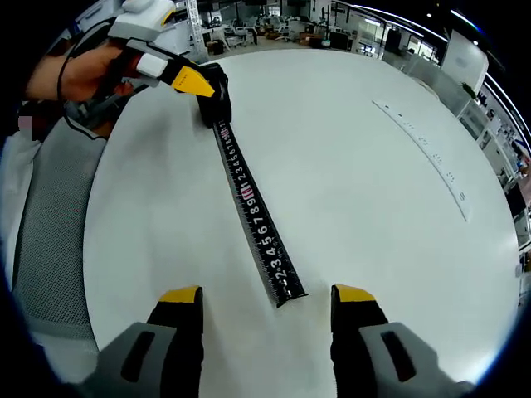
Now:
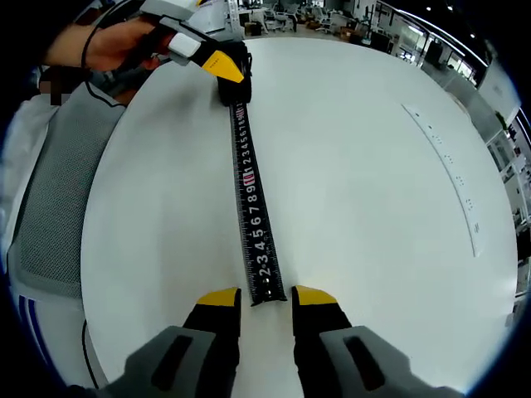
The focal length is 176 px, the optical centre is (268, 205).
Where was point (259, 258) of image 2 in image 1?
[273, 262]
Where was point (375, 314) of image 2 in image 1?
[386, 293]
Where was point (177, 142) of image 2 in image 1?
[168, 167]
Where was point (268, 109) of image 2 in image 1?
[250, 126]
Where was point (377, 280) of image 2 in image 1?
[380, 262]
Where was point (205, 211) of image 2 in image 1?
[209, 229]
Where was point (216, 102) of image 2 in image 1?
[199, 125]
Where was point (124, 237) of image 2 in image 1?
[128, 268]
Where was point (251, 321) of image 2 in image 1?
[275, 324]
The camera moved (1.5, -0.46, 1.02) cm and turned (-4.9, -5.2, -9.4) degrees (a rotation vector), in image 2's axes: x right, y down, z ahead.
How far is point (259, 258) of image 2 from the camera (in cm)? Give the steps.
Match in image 1: (273, 262)
Lens distortion: small
With the camera's turn undone = (273, 262) rotated by (4.9, 5.2, 9.4) degrees = (281, 247)
Shift in x = 281 - 259 = 22 px
Pixels from centre = 281 - 268 = 13 px
Depth = (focal length · move right - pixels from centre · move ahead) / shift = (176 · 1.5 - 13 · 1.02) / 22 = (264 - 13.26) / 22 = 250.74 / 22 = 11.4 cm
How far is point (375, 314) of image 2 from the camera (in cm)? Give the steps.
Match in image 1: (386, 293)
Lens distortion: too large to triangulate
Estimated depth ≈ 11.3 cm
